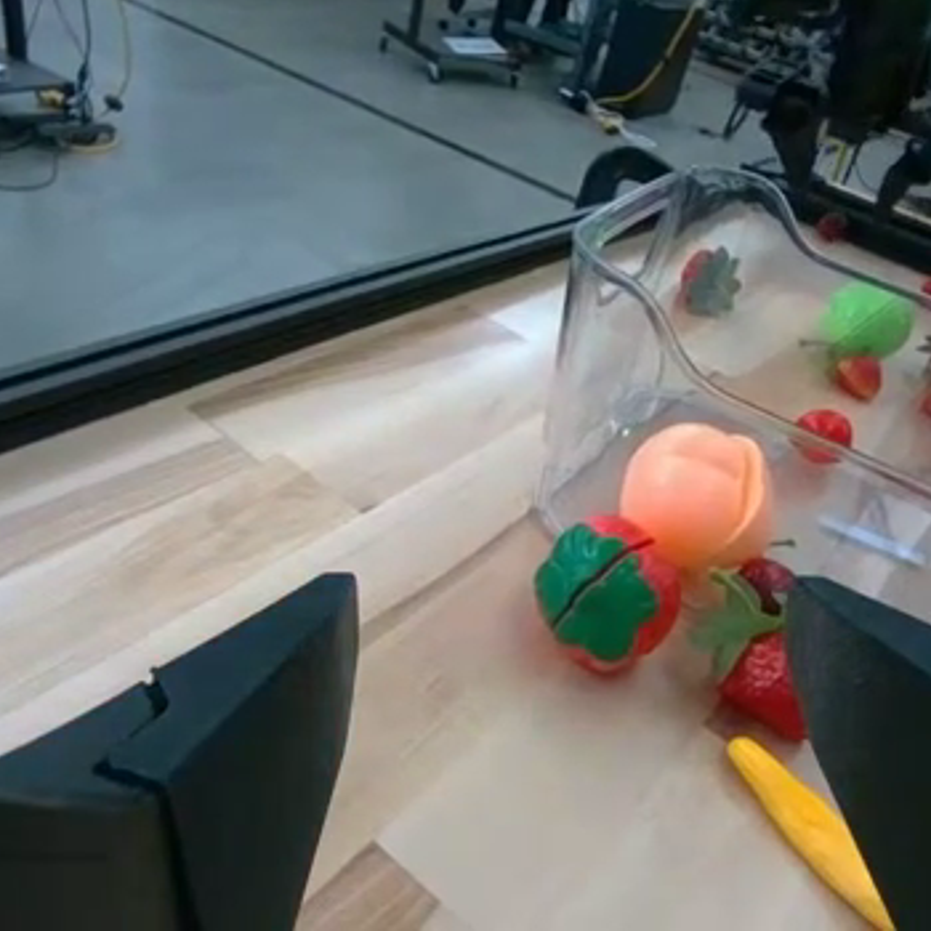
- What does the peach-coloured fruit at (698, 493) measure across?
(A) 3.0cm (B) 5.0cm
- B
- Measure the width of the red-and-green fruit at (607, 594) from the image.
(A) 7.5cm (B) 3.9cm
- B
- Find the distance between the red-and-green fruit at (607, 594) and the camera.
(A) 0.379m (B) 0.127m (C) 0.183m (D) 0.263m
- D
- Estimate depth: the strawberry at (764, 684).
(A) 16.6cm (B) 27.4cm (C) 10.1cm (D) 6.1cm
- B
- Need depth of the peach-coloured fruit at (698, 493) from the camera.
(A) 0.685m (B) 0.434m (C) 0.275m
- C
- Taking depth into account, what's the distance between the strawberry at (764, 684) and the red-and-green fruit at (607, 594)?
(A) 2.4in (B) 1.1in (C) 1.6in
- A
